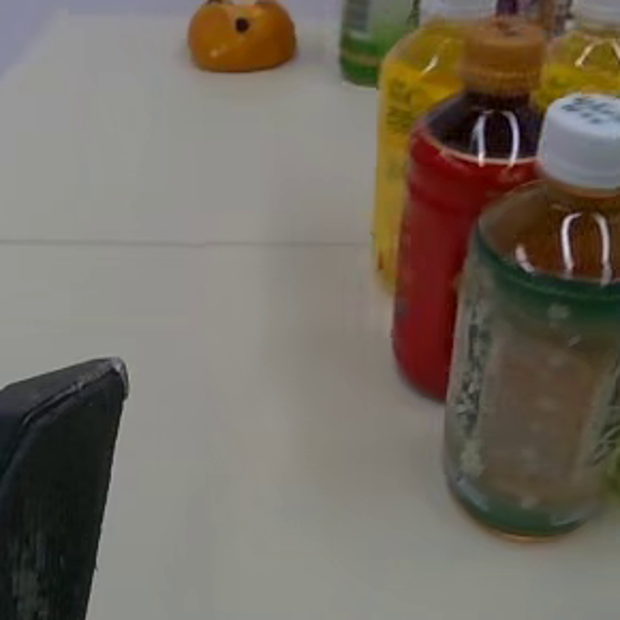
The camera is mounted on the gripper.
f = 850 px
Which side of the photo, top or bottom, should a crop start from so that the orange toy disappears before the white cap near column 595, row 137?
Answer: Top
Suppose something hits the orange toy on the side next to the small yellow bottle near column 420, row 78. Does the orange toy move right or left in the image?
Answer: Left
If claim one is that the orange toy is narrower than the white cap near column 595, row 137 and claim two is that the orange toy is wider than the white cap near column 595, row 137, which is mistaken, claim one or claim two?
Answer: Claim one
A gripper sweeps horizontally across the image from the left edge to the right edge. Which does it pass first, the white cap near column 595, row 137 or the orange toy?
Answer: The orange toy
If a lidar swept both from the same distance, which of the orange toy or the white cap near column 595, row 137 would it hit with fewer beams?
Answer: The white cap
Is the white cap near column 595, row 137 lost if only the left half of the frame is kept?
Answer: Yes
